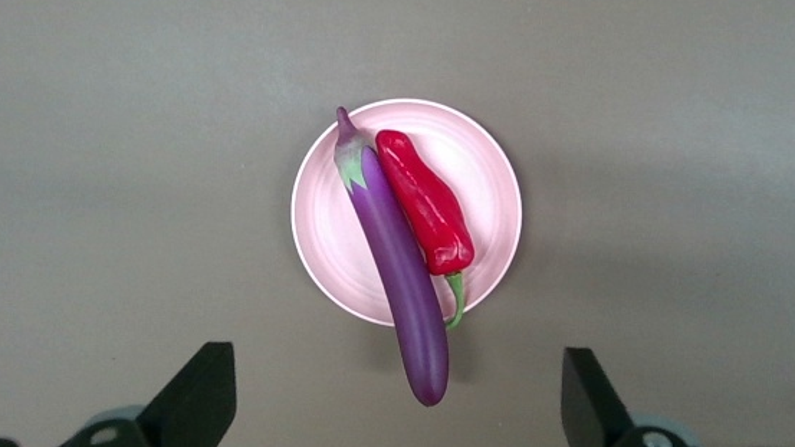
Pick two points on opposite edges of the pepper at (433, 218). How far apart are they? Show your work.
Physical size ≈ 14.7 cm
Edge pixels: (398, 131), (463, 291)
Apparent size = √((463 − 398)² + (291 − 131)²) = 173 px
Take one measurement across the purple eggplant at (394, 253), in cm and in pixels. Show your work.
Physical size ≈ 3.6 cm
Edge pixels: (375, 260), (417, 246)
Apparent size = √((417 − 375)² + (260 − 246)²) = 44 px
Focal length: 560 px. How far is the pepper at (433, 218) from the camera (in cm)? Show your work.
Depth = focal length × physical size ÷ apparent size = 560 × 14.7 ÷ 173 = 47.6 cm
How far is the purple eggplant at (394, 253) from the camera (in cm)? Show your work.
Depth = focal length × physical size ÷ apparent size = 560 × 3.6 ÷ 44 = 45.8 cm
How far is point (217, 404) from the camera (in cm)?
13.9
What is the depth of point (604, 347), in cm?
51.2
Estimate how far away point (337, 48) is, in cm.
49.7
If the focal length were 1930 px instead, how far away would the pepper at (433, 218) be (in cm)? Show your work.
Depth = focal length × physical size ÷ apparent size = 1930 × 14.7 ÷ 173 = 164.0 cm
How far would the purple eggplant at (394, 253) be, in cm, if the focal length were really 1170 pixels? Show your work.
Depth = focal length × physical size ÷ apparent size = 1170 × 3.6 ÷ 44 = 95.7 cm
